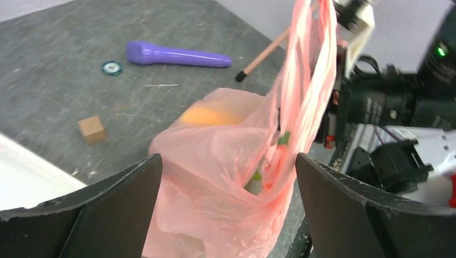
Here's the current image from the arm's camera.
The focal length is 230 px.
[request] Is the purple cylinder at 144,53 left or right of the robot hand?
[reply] Left
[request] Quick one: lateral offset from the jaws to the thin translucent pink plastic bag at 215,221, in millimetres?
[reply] 11 millimetres to the left
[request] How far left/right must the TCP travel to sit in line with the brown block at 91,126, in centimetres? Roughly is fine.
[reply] 22 centimetres to the left
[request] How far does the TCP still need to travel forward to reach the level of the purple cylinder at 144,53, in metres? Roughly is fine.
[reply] 0.34 metres
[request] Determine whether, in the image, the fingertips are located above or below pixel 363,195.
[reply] Above
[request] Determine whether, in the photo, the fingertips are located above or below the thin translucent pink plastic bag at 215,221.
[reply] Above
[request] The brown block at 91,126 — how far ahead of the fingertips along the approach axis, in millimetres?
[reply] 162 millimetres
